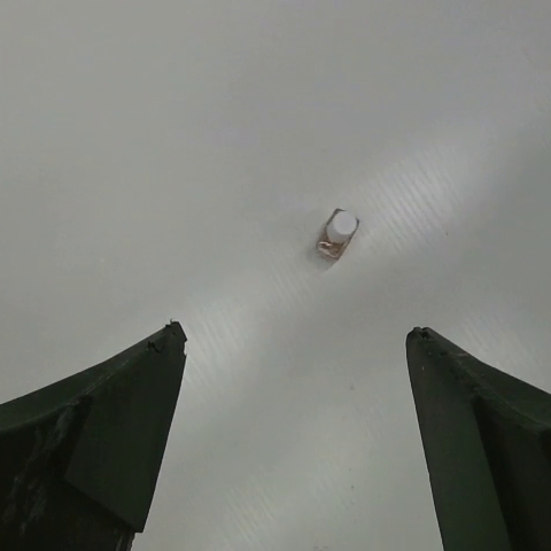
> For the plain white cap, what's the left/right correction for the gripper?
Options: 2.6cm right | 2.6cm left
2.6cm right
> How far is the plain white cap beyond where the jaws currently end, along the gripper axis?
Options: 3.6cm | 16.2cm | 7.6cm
16.2cm
